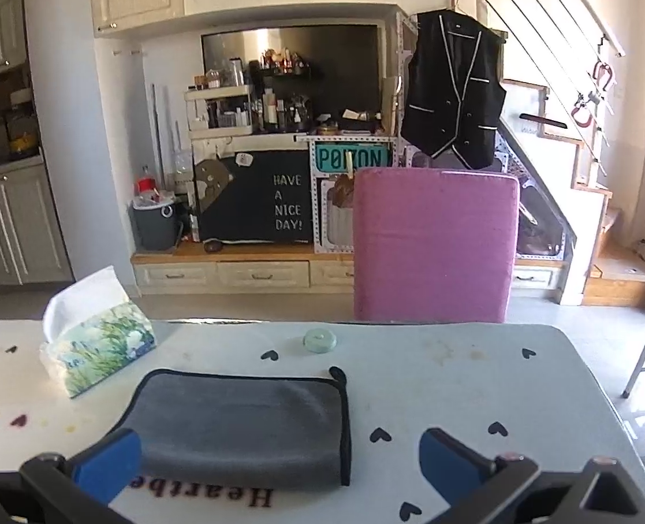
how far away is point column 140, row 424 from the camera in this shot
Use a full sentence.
Seen from the camera, point column 140, row 424 lies at a depth of 48.2 centimetres.
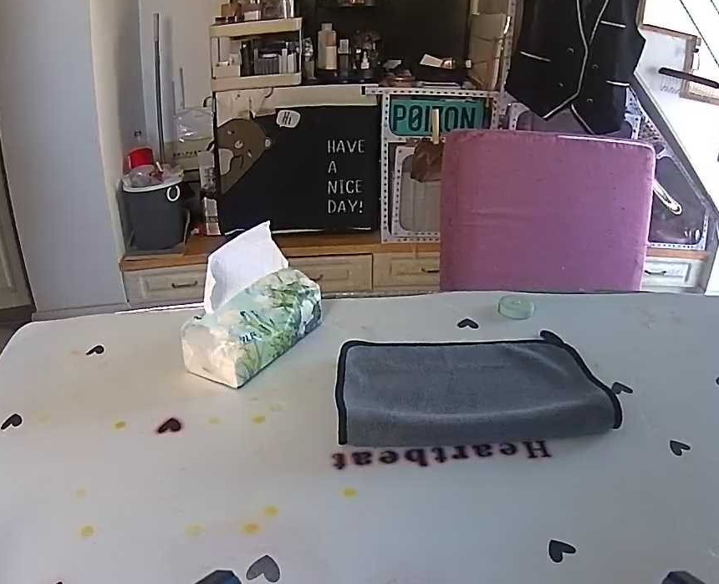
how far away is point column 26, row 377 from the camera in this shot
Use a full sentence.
Seen from the camera, point column 26, row 377 lies at a depth of 74.9 centimetres.
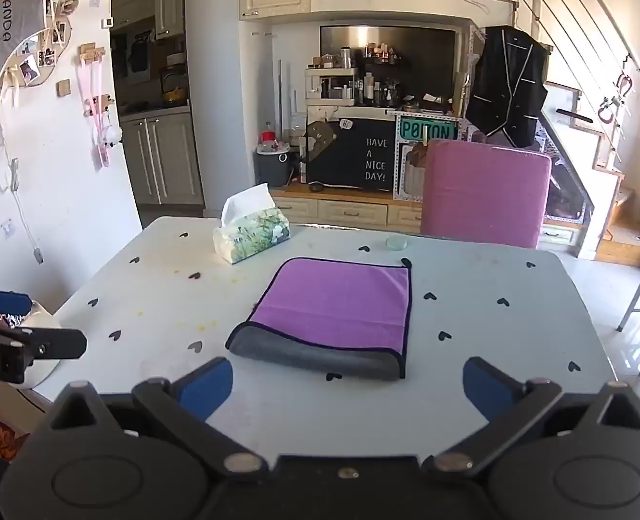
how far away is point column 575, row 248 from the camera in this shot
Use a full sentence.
Seen from the camera, point column 575, row 248 lies at a depth of 213.6 centimetres.
